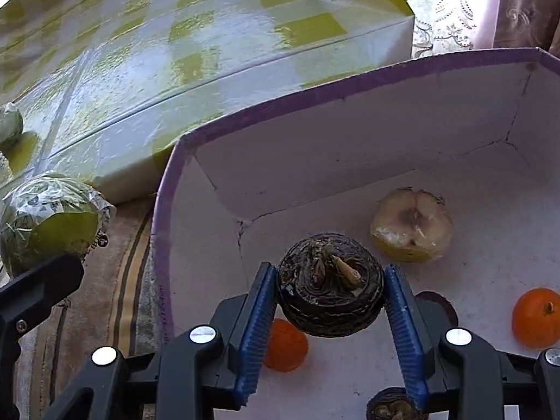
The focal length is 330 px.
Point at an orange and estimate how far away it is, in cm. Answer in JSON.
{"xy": [540, 317], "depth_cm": 18.2}
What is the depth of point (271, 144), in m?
0.232
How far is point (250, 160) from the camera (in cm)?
23.6
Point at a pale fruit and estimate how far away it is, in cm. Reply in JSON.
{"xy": [410, 228], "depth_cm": 23.7}
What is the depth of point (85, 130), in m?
0.244
